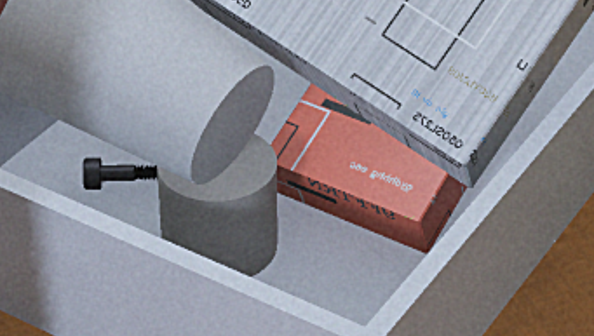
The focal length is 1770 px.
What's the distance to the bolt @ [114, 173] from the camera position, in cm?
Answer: I'd estimate 85.4 cm.
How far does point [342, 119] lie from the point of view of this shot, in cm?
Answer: I'd estimate 83.6 cm.
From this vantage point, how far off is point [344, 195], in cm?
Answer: That's 81.9 cm.
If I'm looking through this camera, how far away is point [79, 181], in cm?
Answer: Maybe 86.5 cm.
